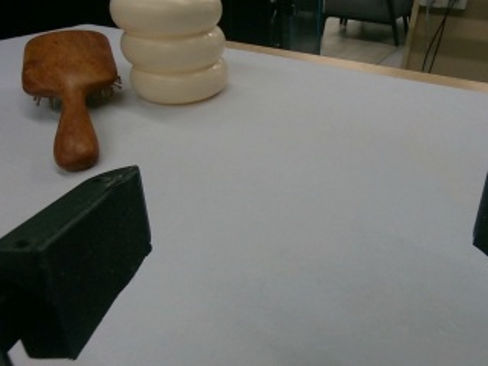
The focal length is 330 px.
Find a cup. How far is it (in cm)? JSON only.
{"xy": [174, 49], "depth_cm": 30.4}
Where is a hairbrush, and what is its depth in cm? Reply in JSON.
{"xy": [67, 84], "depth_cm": 30.0}
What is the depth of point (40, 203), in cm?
21.5
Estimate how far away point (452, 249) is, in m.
0.183
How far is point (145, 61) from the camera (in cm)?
31.0
